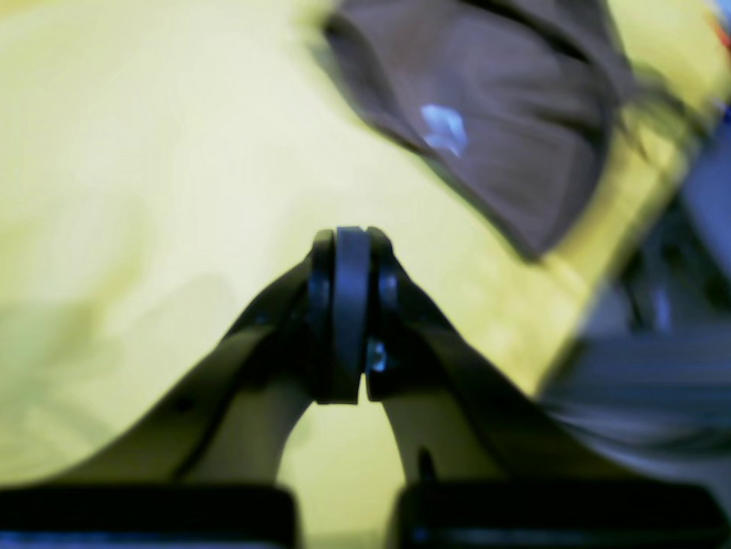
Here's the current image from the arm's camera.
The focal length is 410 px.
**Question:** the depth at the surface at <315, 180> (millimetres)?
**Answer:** about 253 millimetres

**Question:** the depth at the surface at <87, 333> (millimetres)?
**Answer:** about 186 millimetres

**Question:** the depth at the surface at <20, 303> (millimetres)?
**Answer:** about 177 millimetres

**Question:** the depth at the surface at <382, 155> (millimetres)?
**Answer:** about 279 millimetres

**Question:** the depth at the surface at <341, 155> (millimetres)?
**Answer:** about 265 millimetres

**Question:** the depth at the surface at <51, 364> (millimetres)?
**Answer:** about 177 millimetres

